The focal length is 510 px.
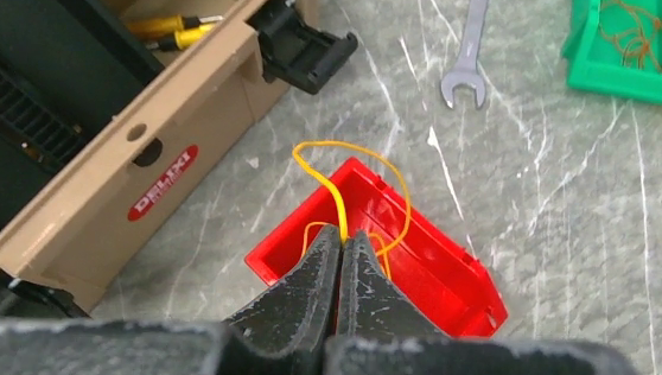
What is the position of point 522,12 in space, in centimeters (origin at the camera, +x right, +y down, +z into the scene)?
(21.8, -19.9, 56.1)

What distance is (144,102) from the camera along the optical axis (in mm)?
329

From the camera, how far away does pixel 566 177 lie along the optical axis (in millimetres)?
490

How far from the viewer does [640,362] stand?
427mm

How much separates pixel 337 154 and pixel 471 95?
0.155 metres

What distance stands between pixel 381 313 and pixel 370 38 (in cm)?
50.3

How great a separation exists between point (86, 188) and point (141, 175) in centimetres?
7.3

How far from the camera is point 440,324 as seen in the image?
440 millimetres

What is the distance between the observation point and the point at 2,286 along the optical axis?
30.6 cm

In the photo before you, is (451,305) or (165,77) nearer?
(165,77)

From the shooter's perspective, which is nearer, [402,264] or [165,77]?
[165,77]

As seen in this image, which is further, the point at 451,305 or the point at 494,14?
the point at 494,14

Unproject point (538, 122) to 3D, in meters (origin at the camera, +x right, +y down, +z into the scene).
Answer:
(0.214, -0.067, 0.512)

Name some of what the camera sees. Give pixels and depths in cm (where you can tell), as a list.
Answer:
- green bin [627,80]: 48.2 cm
- open toolbox [211,114]
- red bin [437,280]: 45.3 cm
- wrench [473,20]: 55.2 cm

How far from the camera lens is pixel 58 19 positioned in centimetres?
42.7

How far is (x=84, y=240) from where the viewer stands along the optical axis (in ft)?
1.208

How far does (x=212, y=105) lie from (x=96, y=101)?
120mm

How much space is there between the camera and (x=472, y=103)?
52.1cm
